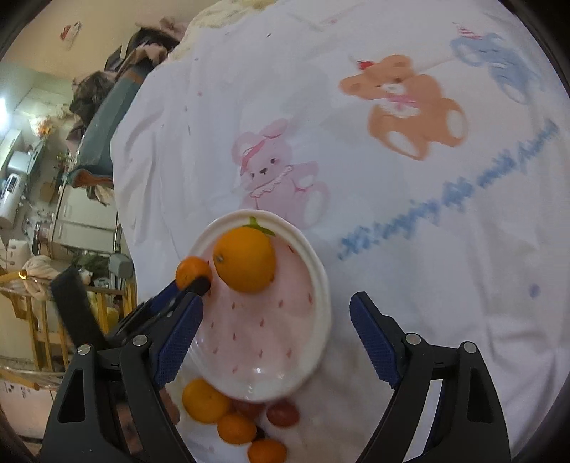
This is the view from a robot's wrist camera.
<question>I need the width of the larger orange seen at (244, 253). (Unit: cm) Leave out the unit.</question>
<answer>5.6</answer>
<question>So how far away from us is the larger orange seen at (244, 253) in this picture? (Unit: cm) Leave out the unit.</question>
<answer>18.5</answer>
